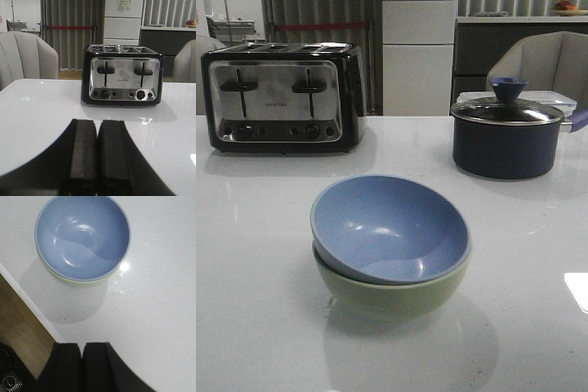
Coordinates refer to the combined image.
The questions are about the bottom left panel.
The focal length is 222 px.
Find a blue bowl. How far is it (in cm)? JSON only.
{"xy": [83, 236], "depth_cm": 36.6}
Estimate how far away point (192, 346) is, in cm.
34.3
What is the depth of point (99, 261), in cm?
35.9
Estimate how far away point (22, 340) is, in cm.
110.8
